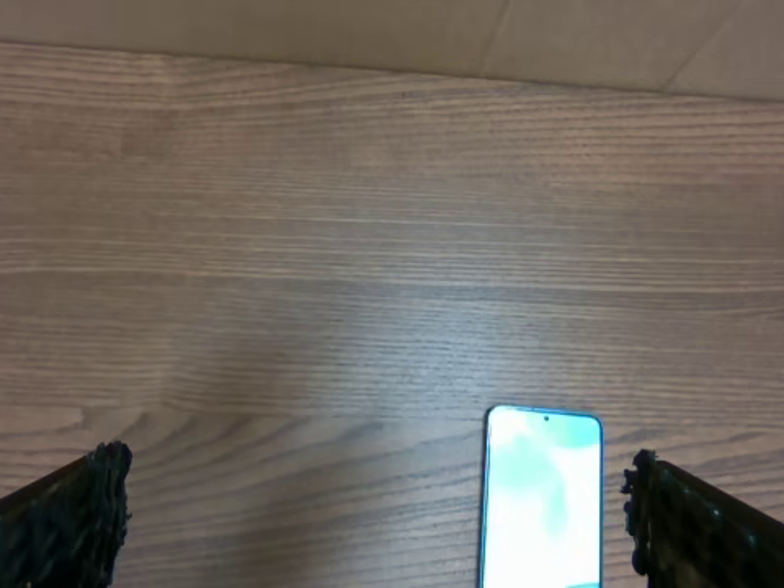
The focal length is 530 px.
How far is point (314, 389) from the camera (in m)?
0.34
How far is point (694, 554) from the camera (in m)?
0.08
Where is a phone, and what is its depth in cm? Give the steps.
Position in the image: (543, 456)
Opposite edges: (484, 496), (601, 496)
Span in pixels = 601 − 484 = 117 px
Real span ≈ 7.5 cm
Distance from the camera = focal length × real span ÷ span in pixels = 530 × 7.5 ÷ 117 = 34.0 cm
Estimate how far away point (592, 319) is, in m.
0.37
